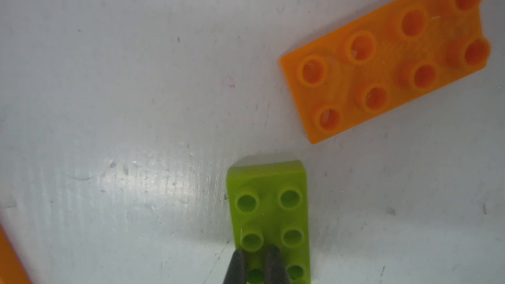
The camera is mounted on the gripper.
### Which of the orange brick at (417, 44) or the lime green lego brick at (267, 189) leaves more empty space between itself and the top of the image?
the lime green lego brick

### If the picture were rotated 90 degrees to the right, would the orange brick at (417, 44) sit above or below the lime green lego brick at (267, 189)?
below

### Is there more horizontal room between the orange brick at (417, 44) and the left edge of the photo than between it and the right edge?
yes

